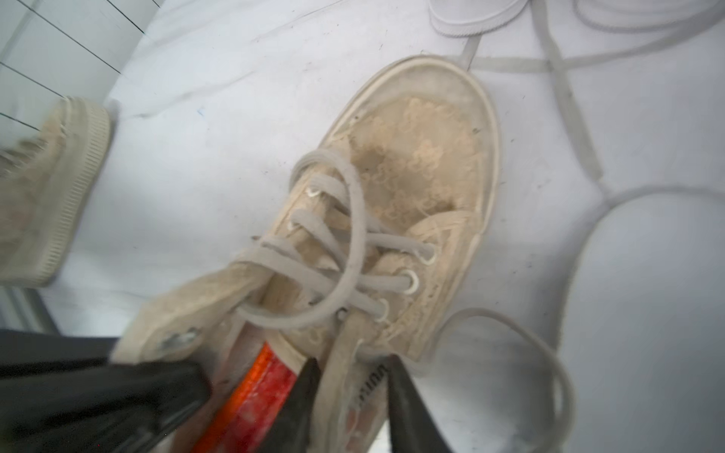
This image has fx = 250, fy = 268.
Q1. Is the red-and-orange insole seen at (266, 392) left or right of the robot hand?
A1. left

